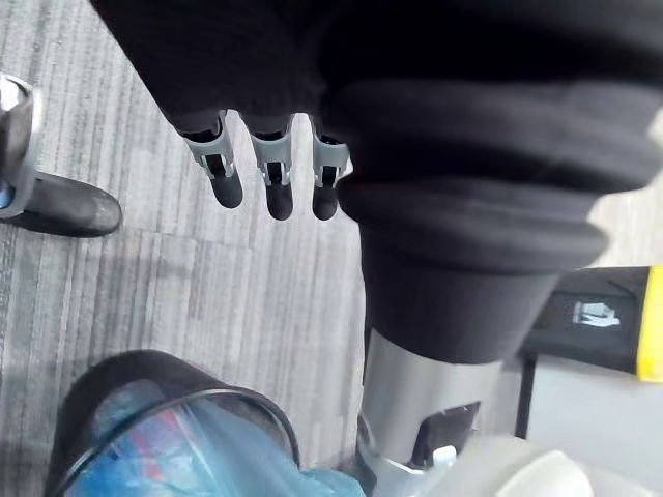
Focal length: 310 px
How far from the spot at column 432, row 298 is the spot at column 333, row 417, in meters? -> 0.66
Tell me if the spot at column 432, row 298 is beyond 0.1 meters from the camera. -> No
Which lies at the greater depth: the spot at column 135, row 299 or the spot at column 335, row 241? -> spot at column 335, row 241
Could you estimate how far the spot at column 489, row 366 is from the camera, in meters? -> 0.07
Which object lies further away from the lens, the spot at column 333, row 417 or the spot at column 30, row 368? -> spot at column 333, row 417
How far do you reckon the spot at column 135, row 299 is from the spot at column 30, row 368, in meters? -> 0.13
